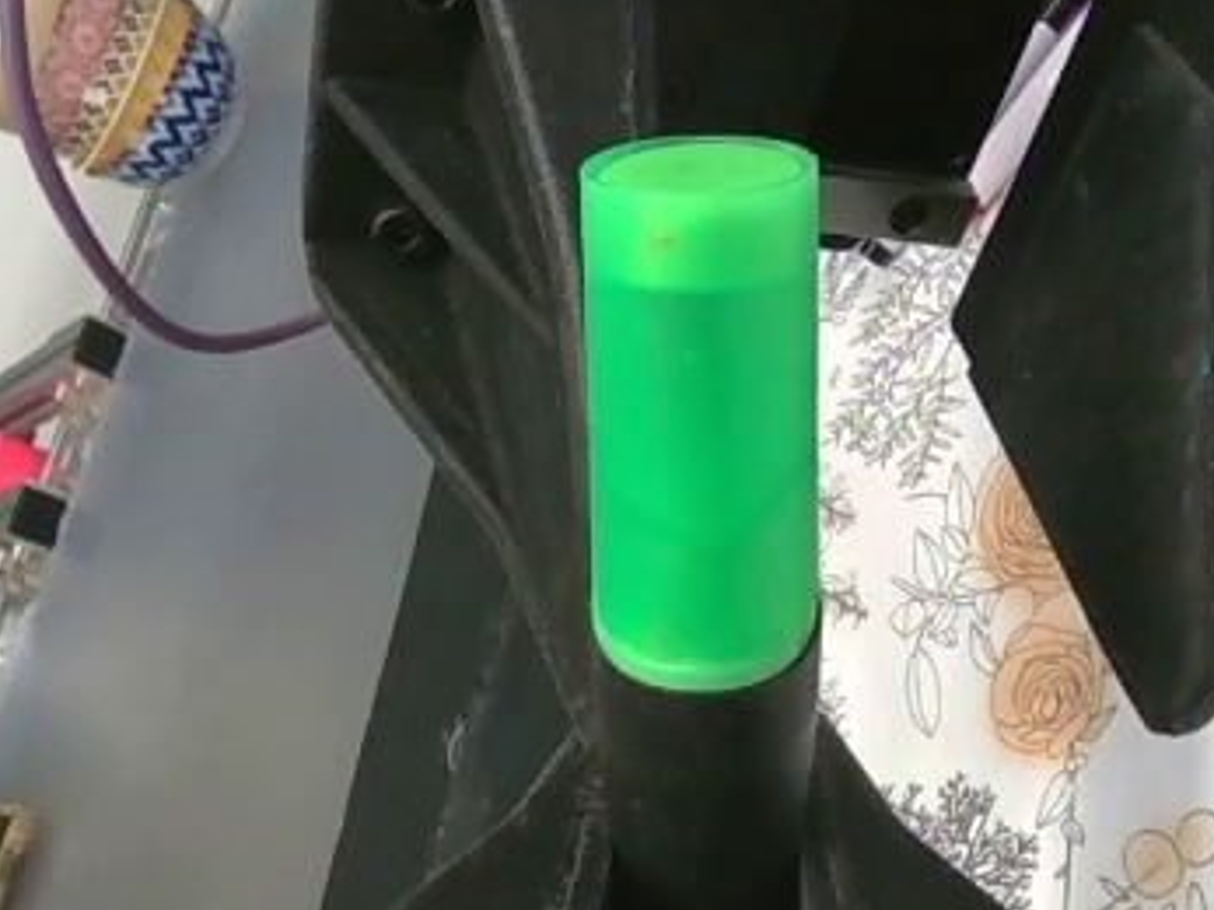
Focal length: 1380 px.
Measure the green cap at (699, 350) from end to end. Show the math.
Real size ≈ 3.5 cm
Edges: (699, 141), (699, 691)
Apparent size = 691 - 141 = 550 px
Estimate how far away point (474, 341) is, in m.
0.156
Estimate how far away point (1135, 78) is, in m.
0.153
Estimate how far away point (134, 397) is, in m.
0.756
